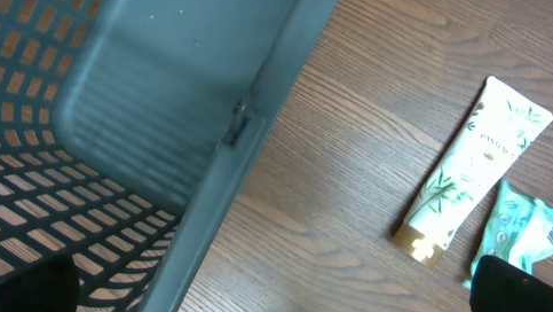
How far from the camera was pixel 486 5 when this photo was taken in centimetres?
41.3

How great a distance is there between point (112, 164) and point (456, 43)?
1.404ft

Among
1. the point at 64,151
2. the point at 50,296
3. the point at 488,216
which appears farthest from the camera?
the point at 64,151

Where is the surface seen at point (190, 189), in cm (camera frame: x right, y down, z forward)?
(-10.3, 4.0, 44.4)

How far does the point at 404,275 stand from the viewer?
1.386 ft

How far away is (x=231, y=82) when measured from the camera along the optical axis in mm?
440

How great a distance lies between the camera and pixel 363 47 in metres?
0.427

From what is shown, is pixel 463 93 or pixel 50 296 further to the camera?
pixel 463 93

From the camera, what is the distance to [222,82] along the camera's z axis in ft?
1.447

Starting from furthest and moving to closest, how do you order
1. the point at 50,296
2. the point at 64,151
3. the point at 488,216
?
1. the point at 64,151
2. the point at 488,216
3. the point at 50,296

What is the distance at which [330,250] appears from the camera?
43.1 centimetres

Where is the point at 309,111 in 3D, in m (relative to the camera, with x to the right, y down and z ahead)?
(0.038, -0.052, 0.433)

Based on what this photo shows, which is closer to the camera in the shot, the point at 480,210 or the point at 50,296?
the point at 50,296

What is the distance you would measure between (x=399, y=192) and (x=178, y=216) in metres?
0.258

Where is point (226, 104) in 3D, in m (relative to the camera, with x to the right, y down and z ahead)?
(-0.060, -0.061, 0.441)

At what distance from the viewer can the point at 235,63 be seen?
440mm

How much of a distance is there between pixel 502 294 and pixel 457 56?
1.291 feet

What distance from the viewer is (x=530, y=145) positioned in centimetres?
40.9

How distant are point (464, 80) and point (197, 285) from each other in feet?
1.274

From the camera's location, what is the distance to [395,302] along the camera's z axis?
0.423 meters

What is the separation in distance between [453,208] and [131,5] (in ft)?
1.445

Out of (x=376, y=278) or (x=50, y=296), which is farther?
(x=376, y=278)

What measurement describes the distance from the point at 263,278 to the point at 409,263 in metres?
0.166
